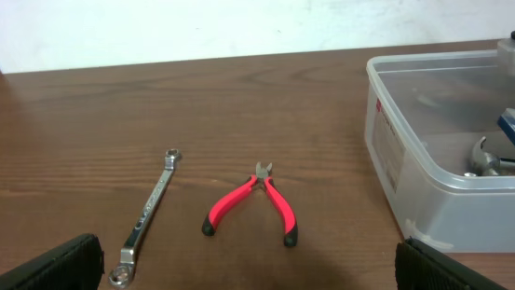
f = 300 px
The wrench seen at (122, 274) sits 257 millimeters from the camera.
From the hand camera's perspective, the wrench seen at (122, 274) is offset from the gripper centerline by 139 millimeters down.
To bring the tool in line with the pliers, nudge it right.
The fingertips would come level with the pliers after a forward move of 205 millimeters.
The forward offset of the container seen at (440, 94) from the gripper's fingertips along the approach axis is 252 millimeters.
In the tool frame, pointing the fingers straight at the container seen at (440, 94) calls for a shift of 211 millimeters right and 22 millimeters down.
